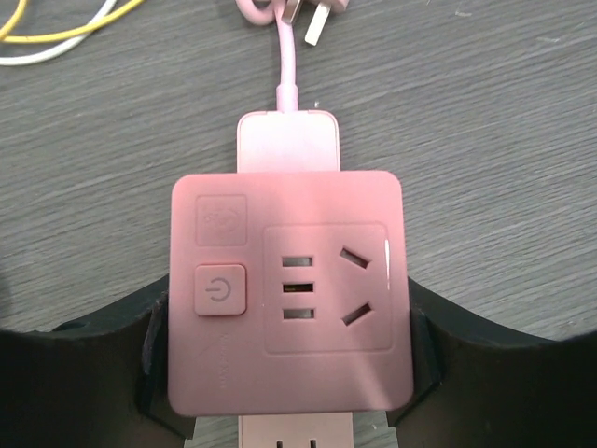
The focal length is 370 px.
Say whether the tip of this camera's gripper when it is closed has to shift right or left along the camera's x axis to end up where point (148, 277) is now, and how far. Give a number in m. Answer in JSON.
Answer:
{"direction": "left", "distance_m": 0.065}

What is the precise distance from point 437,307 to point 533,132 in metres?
0.139

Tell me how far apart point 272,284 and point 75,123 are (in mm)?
145

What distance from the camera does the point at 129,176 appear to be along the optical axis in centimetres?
16.9

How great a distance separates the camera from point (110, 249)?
0.538 ft

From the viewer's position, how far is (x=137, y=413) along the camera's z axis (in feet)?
0.254

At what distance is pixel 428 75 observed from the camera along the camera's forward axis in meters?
0.184

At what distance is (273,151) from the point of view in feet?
0.481

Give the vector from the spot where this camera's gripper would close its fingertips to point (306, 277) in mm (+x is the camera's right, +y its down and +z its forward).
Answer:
(4, -5, -62)

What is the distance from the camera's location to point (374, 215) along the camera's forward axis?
9.0 centimetres

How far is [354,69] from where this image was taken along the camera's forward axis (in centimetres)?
18.3

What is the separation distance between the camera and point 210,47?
0.593 ft

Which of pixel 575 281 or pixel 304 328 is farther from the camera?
pixel 575 281

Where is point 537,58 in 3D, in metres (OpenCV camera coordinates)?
(0.124, -0.086, 0.188)

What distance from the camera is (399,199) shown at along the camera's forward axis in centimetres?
9.2

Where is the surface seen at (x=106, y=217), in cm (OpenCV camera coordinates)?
(-8.8, -0.3, 16.6)

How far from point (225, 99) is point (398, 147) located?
0.287 feet

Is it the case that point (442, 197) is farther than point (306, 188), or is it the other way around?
point (442, 197)

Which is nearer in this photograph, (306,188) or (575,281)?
(306,188)

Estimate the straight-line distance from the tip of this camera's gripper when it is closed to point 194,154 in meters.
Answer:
0.073

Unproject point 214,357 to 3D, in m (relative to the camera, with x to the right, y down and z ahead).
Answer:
(-0.020, 0.031, 0.085)

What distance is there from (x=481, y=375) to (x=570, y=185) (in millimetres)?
167

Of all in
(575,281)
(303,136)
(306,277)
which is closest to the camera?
(306,277)

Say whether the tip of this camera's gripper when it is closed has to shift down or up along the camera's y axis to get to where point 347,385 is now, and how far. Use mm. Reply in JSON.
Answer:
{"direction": "down", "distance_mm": 19}

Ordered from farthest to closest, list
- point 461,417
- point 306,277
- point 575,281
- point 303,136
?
point 575,281
point 303,136
point 306,277
point 461,417

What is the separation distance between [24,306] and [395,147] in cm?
18.4

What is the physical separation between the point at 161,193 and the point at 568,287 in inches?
7.73
